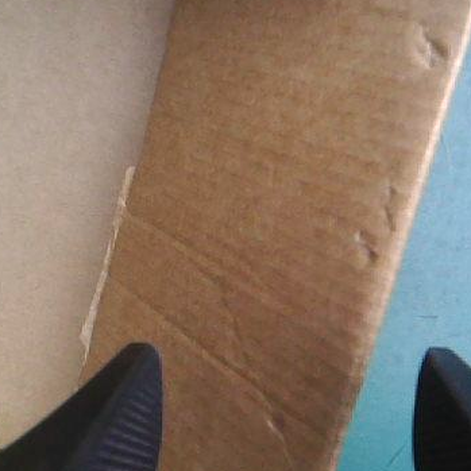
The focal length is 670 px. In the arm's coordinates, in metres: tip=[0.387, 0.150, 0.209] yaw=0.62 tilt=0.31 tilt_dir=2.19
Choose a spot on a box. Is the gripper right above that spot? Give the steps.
Box: at (8, 53)
Going straight down, the gripper lands at: (287, 356)
Error right in the image ≈ -0.096 m
Error up in the image ≈ 0.081 m
Image right, in the arm's axes = (cos(yaw), sin(yaw)) = (cos(0.62), sin(0.62)) = (0.814, 0.581)
Image up, in the arm's axes = (-sin(yaw), cos(yaw)) = (-0.581, 0.814)
Move = error right × image right + error up × image up = -0.096 × (0.814, 0.581) + 0.081 × (-0.581, 0.814) = (-0.125, 0.010) m
Target = tip + move = (0.387, 0.150) + (-0.125, 0.010) = (0.262, 0.160) m
Length of the move = √((-0.125)² + 0.010²) = 0.125 m
Lined up (within 0.02 m)? 0.125 ≥ 0.02, so no
